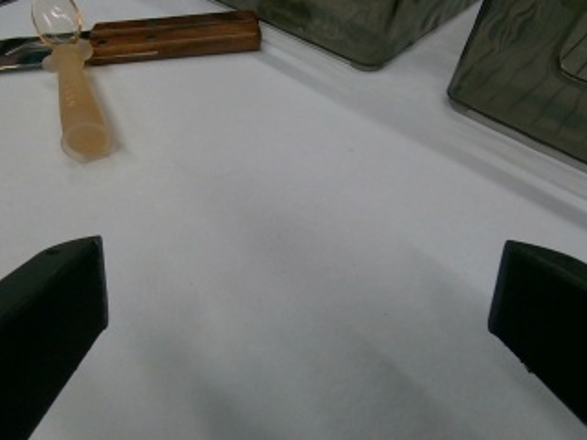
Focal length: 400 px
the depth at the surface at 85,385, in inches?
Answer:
4.5 in
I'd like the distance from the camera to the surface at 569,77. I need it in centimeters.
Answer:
16.1 cm
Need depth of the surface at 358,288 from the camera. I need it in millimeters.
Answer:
138 mm
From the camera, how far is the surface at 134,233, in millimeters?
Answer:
148 mm
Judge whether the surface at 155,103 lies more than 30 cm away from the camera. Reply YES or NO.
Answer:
NO
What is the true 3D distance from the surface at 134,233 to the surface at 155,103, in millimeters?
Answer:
81 mm
